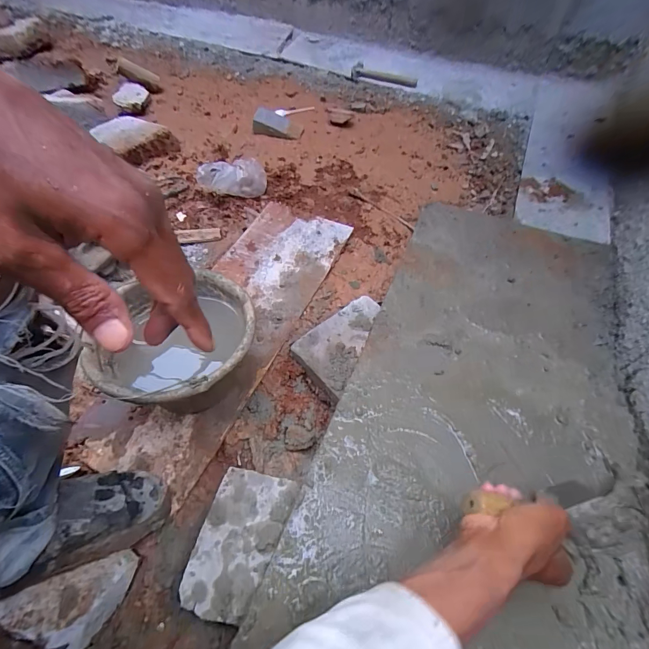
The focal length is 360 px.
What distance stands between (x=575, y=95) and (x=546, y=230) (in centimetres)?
80.0

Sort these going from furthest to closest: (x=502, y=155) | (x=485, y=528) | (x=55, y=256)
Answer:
1. (x=502, y=155)
2. (x=485, y=528)
3. (x=55, y=256)

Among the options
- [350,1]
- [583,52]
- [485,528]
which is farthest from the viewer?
[350,1]

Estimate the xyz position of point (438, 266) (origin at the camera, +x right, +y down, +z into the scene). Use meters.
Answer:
(0.261, -0.134, 0.814)

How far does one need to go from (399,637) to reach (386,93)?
1.65 meters

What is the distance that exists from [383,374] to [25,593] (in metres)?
0.59

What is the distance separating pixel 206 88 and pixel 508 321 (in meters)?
1.46

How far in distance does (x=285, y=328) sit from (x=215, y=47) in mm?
1637

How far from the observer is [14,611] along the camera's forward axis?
0.46m

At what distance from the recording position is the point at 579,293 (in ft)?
2.53

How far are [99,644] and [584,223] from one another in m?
1.29

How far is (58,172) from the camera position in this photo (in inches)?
6.39

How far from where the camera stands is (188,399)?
0.67 m

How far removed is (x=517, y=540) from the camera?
33.6cm

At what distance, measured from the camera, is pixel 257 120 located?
1.29m

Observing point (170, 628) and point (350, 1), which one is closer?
point (170, 628)

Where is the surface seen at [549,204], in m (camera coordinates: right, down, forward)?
(0.637, -0.339, 1.006)

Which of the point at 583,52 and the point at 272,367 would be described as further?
the point at 583,52

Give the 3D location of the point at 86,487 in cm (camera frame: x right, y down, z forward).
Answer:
(-35.9, 24.5, 53.6)

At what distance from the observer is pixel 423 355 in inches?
26.11

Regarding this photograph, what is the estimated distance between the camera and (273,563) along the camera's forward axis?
0.46m

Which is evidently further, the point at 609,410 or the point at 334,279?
the point at 334,279

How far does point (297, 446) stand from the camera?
623mm
